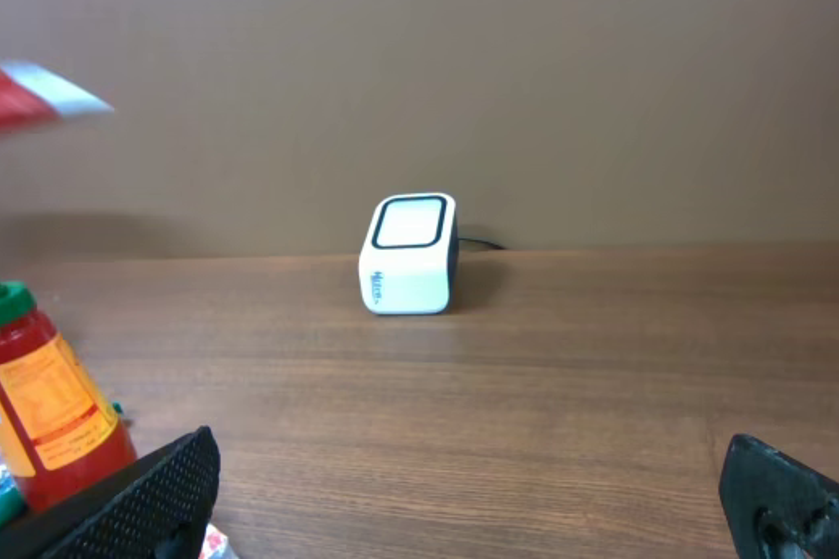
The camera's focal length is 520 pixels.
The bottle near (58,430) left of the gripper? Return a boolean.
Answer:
true
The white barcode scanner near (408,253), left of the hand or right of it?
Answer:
left
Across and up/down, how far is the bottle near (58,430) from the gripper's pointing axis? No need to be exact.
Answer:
left by 241 millimetres / down by 141 millimetres
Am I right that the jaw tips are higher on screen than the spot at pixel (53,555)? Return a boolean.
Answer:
true
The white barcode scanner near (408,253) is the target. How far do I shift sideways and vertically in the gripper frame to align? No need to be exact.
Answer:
left by 63 millimetres / down by 129 millimetres
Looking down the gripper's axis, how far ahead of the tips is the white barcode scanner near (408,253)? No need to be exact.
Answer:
397 millimetres
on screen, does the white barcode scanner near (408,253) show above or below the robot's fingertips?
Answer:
above
